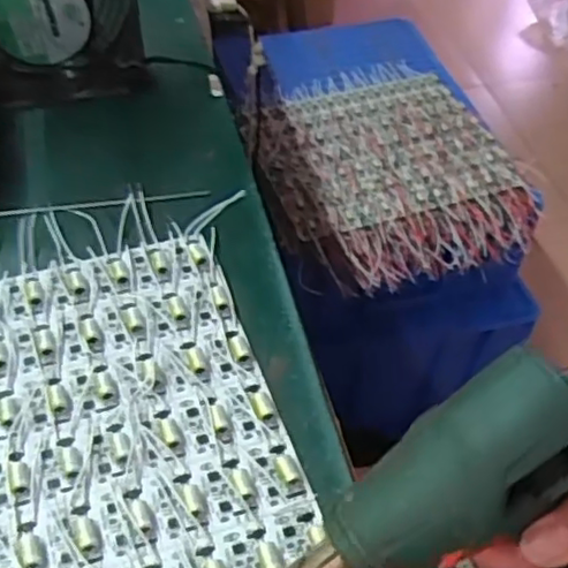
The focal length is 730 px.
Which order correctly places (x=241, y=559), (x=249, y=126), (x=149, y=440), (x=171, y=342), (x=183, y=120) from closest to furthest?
(x=241, y=559) → (x=149, y=440) → (x=171, y=342) → (x=183, y=120) → (x=249, y=126)

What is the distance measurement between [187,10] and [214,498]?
0.432 meters

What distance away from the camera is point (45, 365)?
0.356m

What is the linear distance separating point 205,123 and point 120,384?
8.75 inches

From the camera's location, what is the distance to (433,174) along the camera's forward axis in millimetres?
901

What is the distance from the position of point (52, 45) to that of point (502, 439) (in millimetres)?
392

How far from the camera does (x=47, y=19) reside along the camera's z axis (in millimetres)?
464

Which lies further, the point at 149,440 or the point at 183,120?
the point at 183,120

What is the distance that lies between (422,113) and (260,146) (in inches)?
9.07

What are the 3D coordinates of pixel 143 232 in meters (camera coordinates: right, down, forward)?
(-0.080, -0.029, 0.421)

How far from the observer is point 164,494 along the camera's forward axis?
0.312 meters

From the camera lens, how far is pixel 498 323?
3.436ft

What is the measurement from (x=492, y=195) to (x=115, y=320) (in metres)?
0.625

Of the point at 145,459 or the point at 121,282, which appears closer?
the point at 145,459

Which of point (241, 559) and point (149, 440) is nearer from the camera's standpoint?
point (241, 559)

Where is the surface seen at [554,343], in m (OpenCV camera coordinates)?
(0.559, 0.125, 1.513)

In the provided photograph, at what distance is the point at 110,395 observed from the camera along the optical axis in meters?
0.342

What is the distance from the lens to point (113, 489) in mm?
313

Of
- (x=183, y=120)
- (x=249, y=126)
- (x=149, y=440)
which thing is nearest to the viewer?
(x=149, y=440)

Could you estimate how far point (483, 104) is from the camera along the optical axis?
2.164 meters

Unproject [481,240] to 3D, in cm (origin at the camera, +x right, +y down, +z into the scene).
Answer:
(22.8, -5.0, 85.4)

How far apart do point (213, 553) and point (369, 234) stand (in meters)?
0.573

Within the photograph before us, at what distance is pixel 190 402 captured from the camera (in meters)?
0.344
